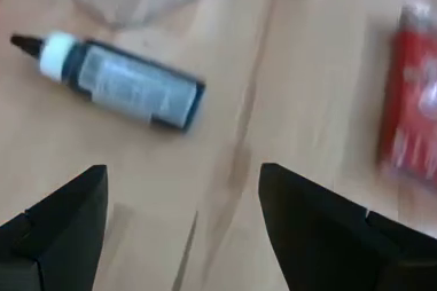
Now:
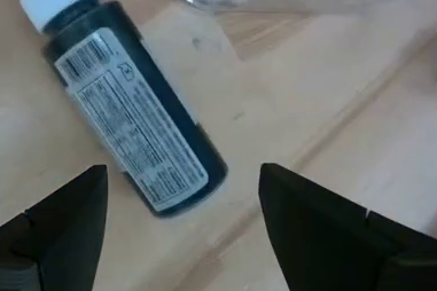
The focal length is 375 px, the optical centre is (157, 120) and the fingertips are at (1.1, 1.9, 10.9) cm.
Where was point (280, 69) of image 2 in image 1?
[206, 32]
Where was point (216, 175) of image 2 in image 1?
[199, 85]
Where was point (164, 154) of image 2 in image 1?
[165, 91]
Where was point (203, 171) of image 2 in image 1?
[191, 87]
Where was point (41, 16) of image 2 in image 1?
[56, 70]
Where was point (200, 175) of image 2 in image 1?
[190, 91]
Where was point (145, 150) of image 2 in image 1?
[153, 95]
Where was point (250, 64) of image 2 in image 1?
[186, 38]
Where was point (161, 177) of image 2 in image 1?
[171, 103]
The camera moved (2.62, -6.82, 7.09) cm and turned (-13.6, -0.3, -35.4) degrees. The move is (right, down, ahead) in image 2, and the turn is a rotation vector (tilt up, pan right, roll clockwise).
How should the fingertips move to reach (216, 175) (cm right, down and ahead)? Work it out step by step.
Match in image 1: (199, 85)
Lens distortion: small
Without the rotation = (199, 85) rotated by (13.6, 0.3, 35.4) degrees = (243, 31)
Parallax in y = 31 - 175 = -144 px
Pixels from centre = 31 - 120 = -89 px
Depth = (focal length * move down - pixels from centre * move ahead) / parallax = (375 * (-6.82) - (-89) * 7.09) / (-144) = (-2557.5 - (-631.01)) / (-144) = -1926.49 / (-144) = 13.4 cm
Right of the camera = (x - centre x) * depth / focal length = (216 - 157) * 13.4 / 375 = 2.1 cm
Down from the camera = (y - centre y) * depth / focal length = (175 - 120) * 13.4 / 375 = 2.0 cm
Offset = (right, down, depth) - fingertips = (2.1, 2.0, 13.4) - (1.1, 1.9, 10.9) = (1.0, 0.1, 2.5) cm
If I closed now, would that point be between the fingertips? no
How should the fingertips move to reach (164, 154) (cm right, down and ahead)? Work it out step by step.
Match in image 1: (165, 91)
Lens distortion: small
Without the rotation = (165, 91) rotated by (13.6, 0.3, 35.4) degrees = (211, 15)
Parallax in y = 15 - 154 = -139 px
Pixels from centre = 15 - 120 = -105 px
Depth = (focal length * move down - pixels from centre * move ahead) / parallax = (375 * (-6.82) - (-105) * 7.09) / (-139) = (-2557.5 - (-744.45)) / (-139) = -1813.05 / (-139) = 13.0 cm
Right of the camera = (x - centre x) * depth / focal length = (164 - 157) * 13.0 / 375 = 0.2 cm
Down from the camera = (y - centre y) * depth / focal length = (154 - 120) * 13.0 / 375 = 1.2 cm
Offset = (right, down, depth) - fingertips = (0.2, 1.2, 13.0) - (1.1, 1.9, 10.9) = (-0.9, -0.7, 2.1) cm
If I closed now, would that point be between the fingertips? no
